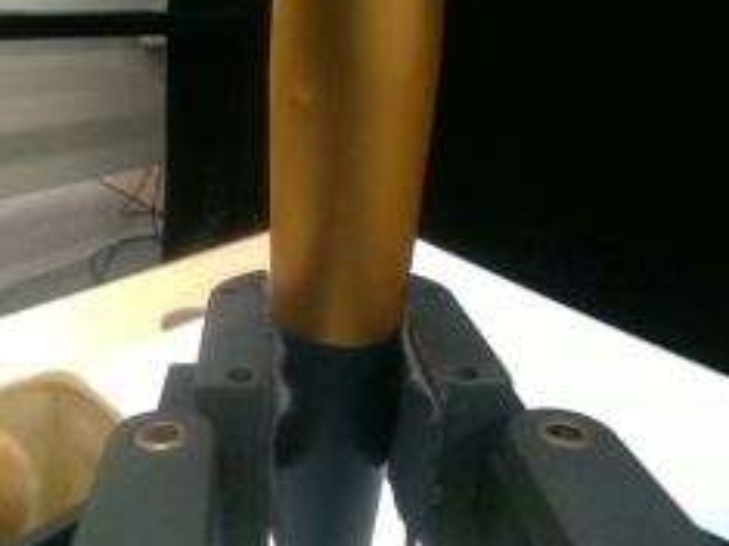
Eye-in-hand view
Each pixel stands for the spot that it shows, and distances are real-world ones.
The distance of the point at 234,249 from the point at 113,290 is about 13 centimeters.
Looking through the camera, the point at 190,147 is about 136 centimeters away.
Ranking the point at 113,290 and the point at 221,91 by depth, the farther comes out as the point at 221,91.
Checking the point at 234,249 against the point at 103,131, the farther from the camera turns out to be the point at 103,131.
